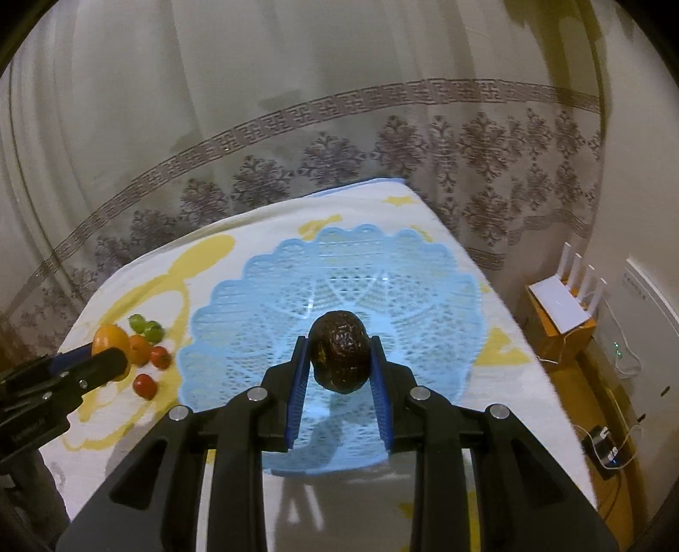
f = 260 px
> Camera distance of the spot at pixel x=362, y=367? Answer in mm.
106 millimeters.
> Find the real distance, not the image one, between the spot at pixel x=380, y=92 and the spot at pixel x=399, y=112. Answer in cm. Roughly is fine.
6 centimeters.
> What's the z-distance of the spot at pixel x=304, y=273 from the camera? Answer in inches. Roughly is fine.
10 inches.
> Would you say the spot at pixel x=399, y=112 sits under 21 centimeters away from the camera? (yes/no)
No.
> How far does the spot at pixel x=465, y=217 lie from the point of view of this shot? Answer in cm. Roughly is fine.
54 centimeters.
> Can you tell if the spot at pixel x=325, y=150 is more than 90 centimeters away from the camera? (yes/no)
No.
